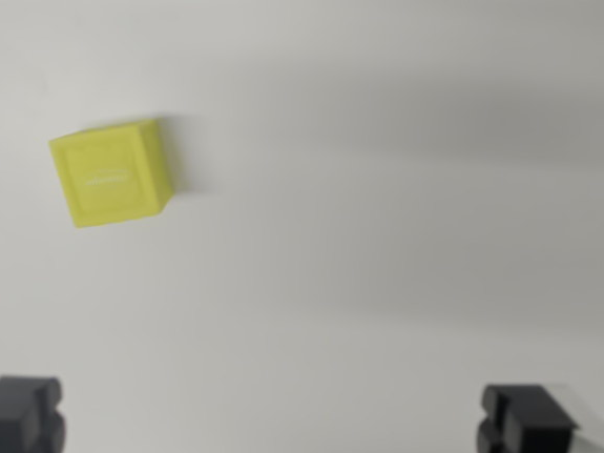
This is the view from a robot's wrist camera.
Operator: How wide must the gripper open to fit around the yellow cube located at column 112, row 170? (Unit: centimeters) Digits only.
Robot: 6.6
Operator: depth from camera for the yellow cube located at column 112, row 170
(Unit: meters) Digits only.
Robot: 0.324
